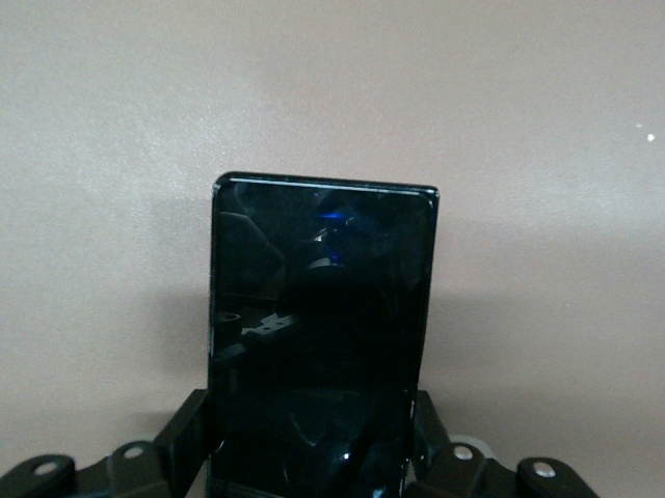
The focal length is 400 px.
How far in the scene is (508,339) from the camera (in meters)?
0.180

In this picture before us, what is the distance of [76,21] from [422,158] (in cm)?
14.5

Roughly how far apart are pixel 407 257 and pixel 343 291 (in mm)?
23

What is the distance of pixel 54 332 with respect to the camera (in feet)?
0.497

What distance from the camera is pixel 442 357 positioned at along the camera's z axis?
0.574 ft

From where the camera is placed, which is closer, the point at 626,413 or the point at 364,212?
the point at 364,212

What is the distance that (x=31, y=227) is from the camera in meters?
0.150

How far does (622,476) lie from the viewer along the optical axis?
0.191m

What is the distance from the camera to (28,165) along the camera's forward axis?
149 mm

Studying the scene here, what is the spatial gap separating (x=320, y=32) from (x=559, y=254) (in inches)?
5.64

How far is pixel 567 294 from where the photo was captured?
18.3 cm

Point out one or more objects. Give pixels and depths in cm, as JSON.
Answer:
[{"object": "longer black phone", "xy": [323, 310], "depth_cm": 13.1}]

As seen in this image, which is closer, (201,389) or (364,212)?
(364,212)

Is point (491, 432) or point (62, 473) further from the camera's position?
point (491, 432)

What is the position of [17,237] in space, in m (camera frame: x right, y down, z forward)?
(-0.119, -0.006, 0.149)

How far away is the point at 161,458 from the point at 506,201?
163mm

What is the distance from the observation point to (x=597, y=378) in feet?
0.612

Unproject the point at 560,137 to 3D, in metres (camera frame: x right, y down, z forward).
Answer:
(0.102, -0.053, 0.182)
